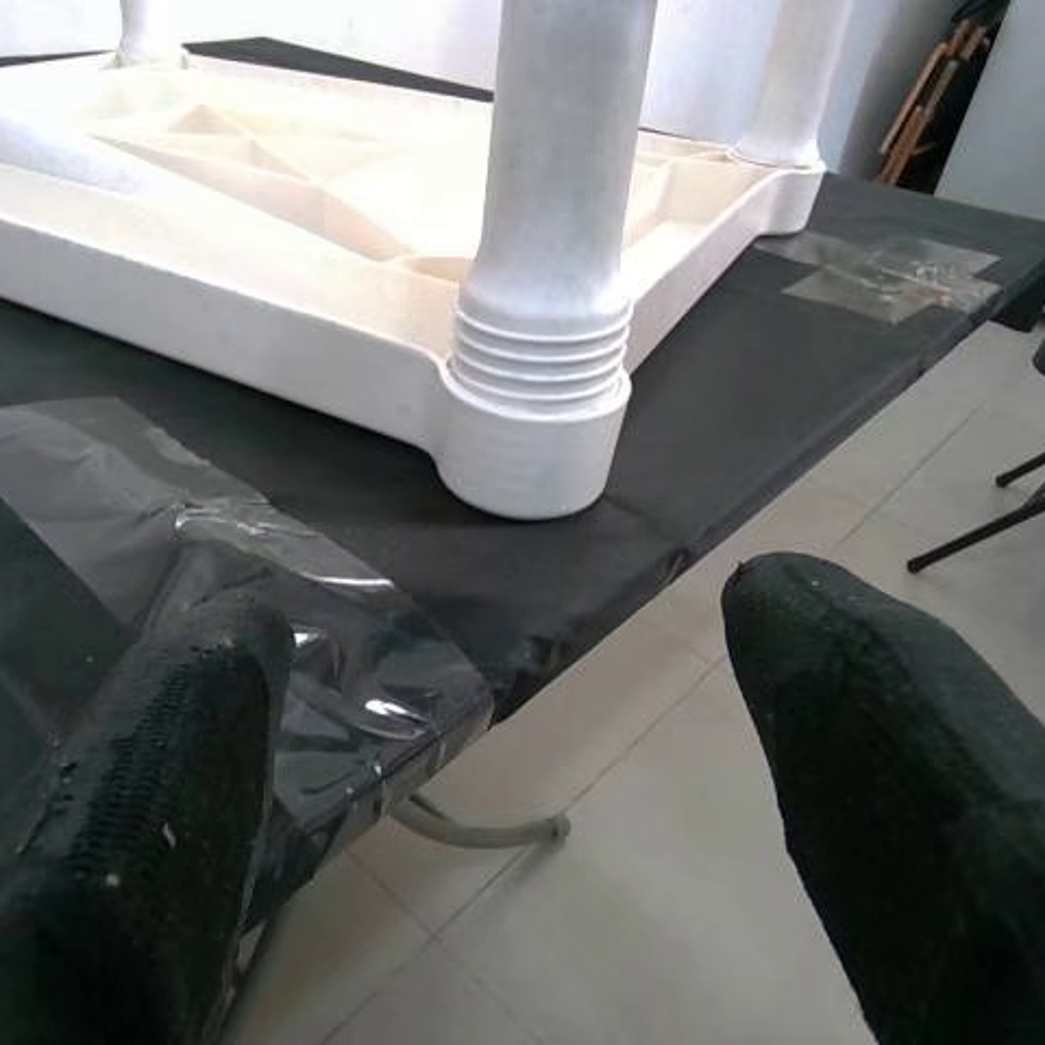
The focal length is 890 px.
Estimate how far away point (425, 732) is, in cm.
19.1
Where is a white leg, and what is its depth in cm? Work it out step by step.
Pixel: (782, 136)
Edges: (765, 73), (831, 87)
Apparent span = √((831 - 765)² + (87 - 73)²) = 67 px
True span ≈ 3.6 cm
Distance from the camera = focal length · true span / apparent span = 890 · 3.6 / 67 = 47.8 cm
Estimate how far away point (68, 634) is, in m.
0.207
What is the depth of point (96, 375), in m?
0.299
